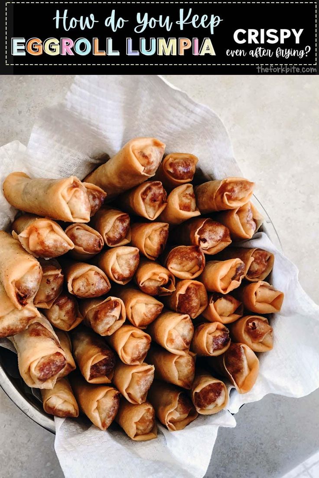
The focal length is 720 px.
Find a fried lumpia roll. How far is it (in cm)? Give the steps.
Pixel: (48, 197)
Edges: (3, 186), (90, 207)
Size in pixels = √((90 - 3)² + (207 - 186)²) = 89 px
Physical size ≈ 9.0 cm
Depth = focal length × physical size / size in pixels = 720 × 9.0 / 89 = 72.8 cm
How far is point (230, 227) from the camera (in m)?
0.80
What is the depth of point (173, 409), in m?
0.78
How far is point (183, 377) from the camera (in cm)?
78.4
